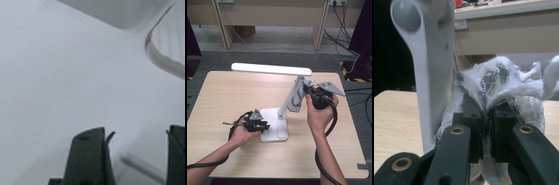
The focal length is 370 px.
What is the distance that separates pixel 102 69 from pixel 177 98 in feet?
0.095

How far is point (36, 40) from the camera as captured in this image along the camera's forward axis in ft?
0.473

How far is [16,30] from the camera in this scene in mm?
147

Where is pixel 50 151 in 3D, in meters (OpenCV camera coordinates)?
(-0.013, 0.019, 0.118)

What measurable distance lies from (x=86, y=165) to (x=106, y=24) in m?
0.081

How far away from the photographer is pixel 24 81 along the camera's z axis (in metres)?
0.134

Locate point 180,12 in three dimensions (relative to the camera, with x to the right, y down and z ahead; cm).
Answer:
(3.4, -3.0, 14.5)

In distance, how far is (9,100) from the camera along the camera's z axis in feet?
0.425

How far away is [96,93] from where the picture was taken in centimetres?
13.0

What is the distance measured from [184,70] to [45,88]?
0.160 feet

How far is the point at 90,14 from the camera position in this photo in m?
0.150

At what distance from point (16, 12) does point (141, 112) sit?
66 mm

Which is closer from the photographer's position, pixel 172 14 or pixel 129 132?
pixel 129 132

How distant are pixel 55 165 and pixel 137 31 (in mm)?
62

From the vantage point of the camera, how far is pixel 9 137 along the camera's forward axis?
0.398 feet

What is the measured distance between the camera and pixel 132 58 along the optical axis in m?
0.137

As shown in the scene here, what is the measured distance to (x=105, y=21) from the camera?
0.483 feet

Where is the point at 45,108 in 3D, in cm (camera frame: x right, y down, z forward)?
(-1.6, 0.6, 12.7)

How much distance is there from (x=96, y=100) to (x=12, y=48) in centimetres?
3.9
